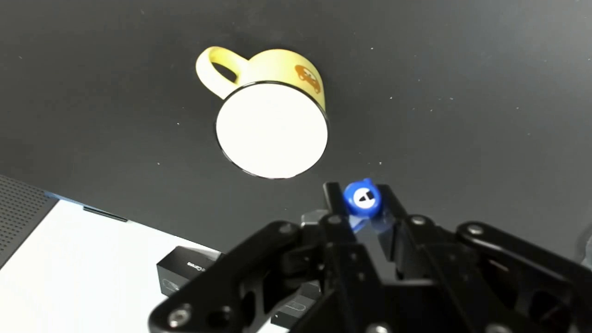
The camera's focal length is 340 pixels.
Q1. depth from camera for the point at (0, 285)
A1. About 0.776 meters.

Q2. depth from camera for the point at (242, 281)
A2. About 0.094 meters.

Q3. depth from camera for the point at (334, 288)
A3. About 0.089 meters.

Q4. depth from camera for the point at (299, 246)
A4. About 0.120 meters.

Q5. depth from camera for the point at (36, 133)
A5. About 0.401 meters.

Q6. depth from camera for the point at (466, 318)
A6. About 0.074 meters.

